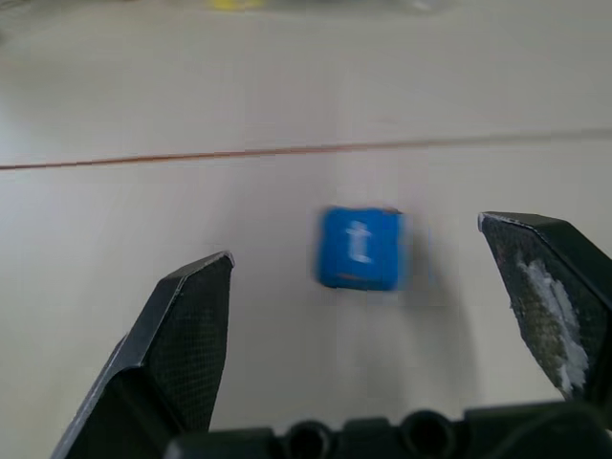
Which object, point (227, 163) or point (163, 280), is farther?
point (227, 163)

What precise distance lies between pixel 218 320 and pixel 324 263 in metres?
0.05

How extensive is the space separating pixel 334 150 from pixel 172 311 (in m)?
0.12

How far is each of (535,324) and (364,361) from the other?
2.18 inches

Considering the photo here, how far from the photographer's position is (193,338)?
0.07 meters

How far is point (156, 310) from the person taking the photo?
6.9 centimetres

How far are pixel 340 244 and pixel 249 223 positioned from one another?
38 millimetres

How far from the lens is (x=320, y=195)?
15.6cm

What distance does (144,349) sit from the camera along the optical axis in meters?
0.06

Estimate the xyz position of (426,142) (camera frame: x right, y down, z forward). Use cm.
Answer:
(5.9, -4.0, 17.6)

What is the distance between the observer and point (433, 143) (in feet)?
0.57

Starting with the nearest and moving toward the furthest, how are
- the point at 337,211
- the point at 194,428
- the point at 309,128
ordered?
the point at 194,428
the point at 337,211
the point at 309,128

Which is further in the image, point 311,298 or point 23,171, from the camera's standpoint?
point 23,171

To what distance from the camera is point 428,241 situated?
139 millimetres

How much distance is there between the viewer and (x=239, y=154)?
17.4 cm

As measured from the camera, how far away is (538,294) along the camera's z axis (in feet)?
0.24

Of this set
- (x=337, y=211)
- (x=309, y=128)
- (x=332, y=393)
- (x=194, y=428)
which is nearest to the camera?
(x=194, y=428)

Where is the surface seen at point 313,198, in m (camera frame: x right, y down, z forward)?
(0.005, -0.013, 0.156)

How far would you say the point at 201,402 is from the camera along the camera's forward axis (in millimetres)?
75

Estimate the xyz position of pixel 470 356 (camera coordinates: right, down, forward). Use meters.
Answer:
(0.054, 0.040, 0.118)

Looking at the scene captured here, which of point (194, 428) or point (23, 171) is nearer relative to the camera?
point (194, 428)

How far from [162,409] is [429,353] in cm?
8.6
